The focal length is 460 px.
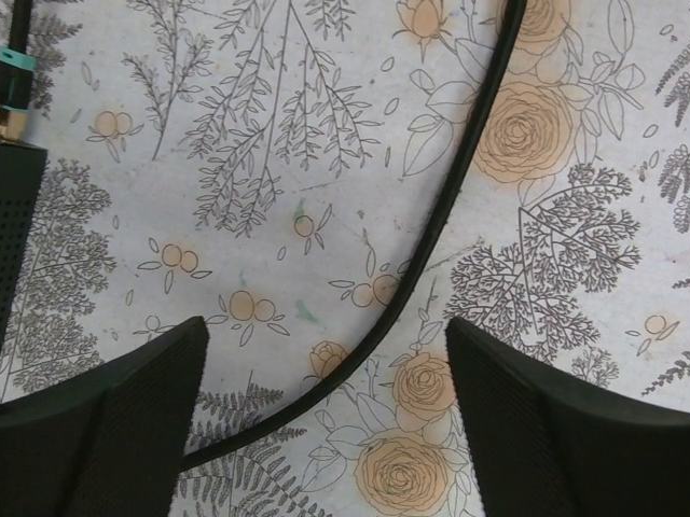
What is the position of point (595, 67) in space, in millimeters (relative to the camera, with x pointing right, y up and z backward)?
(90, 69, -169)

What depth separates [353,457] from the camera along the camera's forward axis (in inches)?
7.76

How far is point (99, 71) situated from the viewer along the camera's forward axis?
7.43 inches

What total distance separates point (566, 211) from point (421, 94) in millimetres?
71

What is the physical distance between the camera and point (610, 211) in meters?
0.174

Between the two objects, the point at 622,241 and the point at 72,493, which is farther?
the point at 622,241

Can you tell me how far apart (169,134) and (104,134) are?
0.097 feet

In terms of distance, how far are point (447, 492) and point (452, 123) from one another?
151 mm

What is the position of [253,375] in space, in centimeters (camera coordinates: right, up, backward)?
(-3.9, -5.0, -19.8)

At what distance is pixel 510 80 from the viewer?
0.565 feet

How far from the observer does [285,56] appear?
0.180 m

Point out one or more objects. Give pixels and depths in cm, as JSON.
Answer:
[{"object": "plug", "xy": [8, 92], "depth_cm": 17.7}]

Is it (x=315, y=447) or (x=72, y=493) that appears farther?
(x=315, y=447)

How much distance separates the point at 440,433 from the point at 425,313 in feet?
0.168

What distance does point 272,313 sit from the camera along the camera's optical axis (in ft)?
0.635

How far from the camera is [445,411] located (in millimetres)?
190

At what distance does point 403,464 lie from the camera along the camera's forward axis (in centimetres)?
19.5
